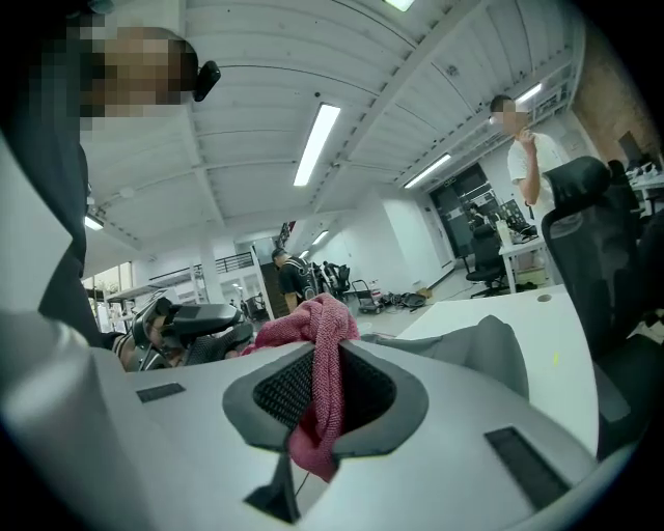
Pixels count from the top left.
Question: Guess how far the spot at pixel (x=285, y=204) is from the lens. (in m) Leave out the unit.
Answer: 3.33

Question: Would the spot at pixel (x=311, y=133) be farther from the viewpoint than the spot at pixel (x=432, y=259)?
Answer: No.

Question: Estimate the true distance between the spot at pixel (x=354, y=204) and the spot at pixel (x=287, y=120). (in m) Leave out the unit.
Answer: 3.06

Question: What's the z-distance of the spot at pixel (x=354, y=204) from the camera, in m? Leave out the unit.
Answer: 4.24

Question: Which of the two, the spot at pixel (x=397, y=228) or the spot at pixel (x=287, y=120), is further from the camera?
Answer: spot at pixel (x=397, y=228)

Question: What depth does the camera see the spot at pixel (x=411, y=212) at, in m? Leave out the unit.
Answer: 3.83

